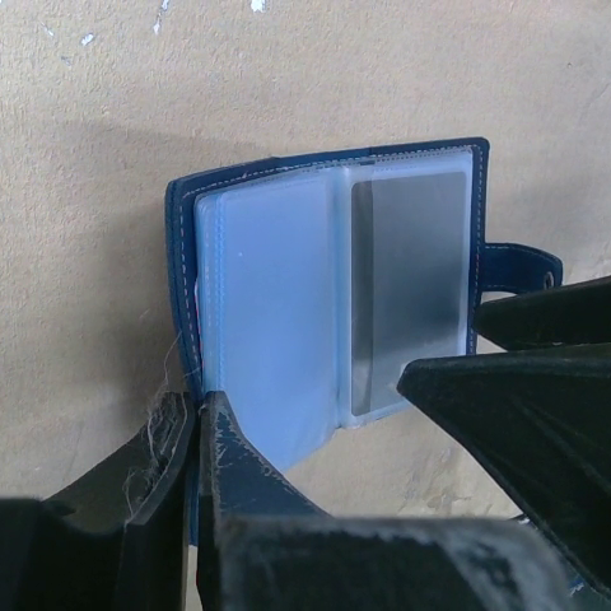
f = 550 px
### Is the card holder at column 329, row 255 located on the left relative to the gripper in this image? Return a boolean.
False

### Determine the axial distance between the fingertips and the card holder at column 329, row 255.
About 4.8 cm

